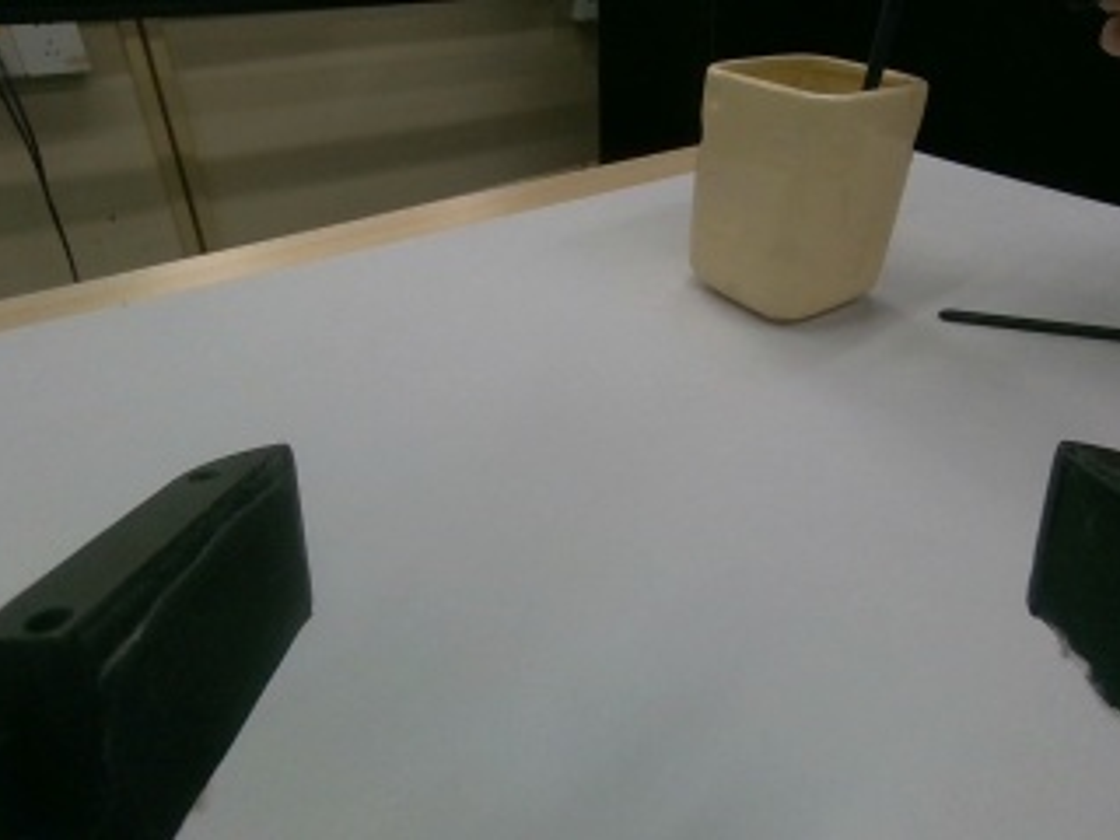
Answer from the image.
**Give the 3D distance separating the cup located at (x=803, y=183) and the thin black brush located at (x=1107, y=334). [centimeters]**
I'd say 18.0 cm.

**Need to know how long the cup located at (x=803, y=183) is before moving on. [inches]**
It measures roughly 5.4 in.

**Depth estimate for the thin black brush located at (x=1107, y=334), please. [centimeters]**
I'd say 37.8 cm.

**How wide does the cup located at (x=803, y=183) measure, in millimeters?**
I'd estimate 98 mm.

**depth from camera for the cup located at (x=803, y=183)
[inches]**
Its depth is about 13.3 in.

